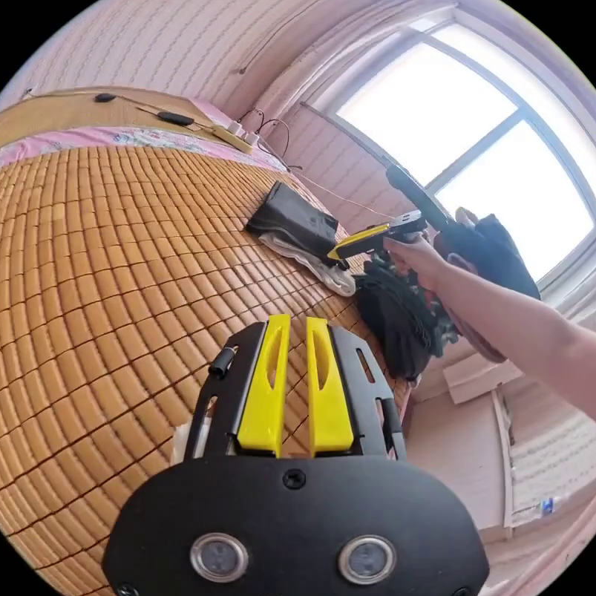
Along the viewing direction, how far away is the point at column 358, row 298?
20.2 inches
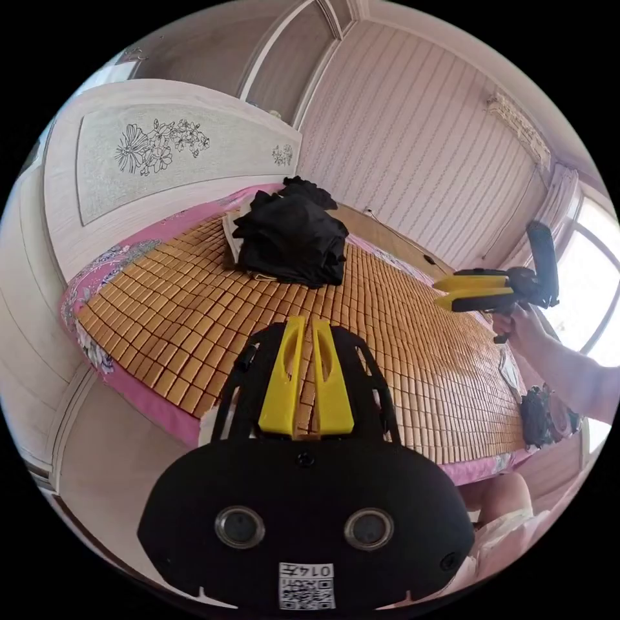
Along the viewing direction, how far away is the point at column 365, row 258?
31.7 inches
